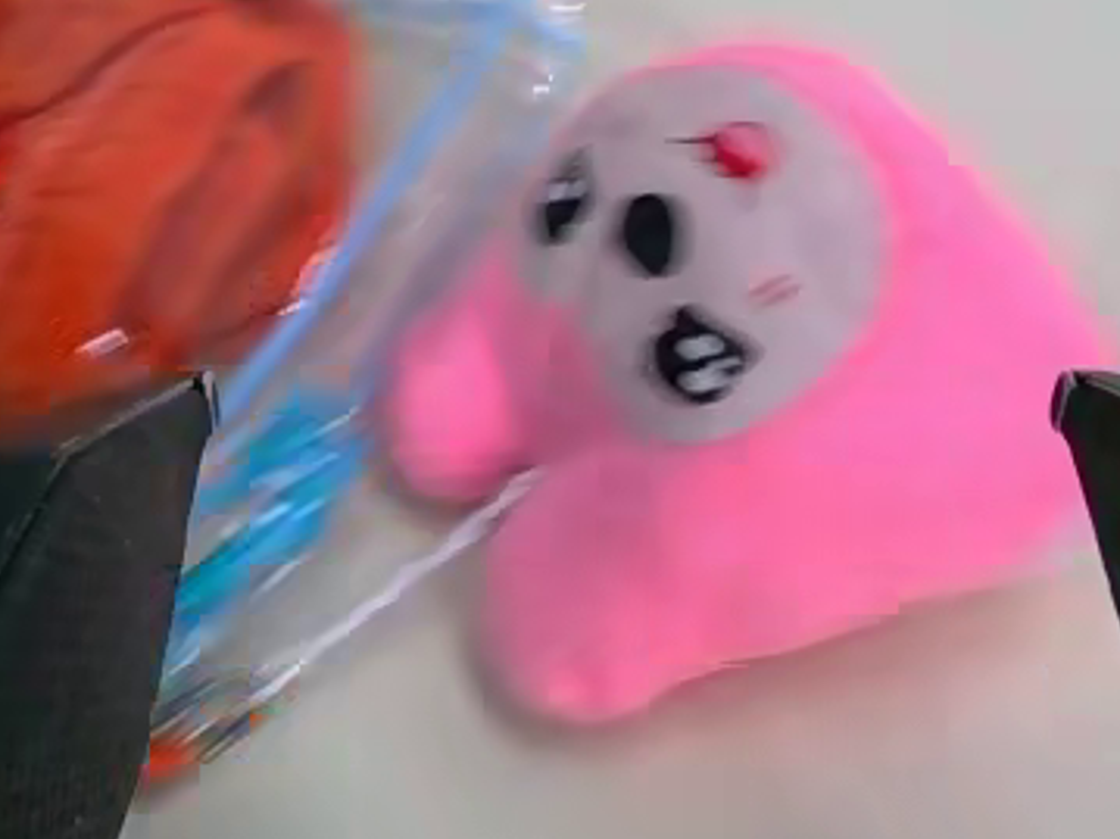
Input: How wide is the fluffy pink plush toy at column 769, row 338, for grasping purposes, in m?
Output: 0.096 m
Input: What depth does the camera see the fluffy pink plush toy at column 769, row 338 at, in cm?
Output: 15.4 cm
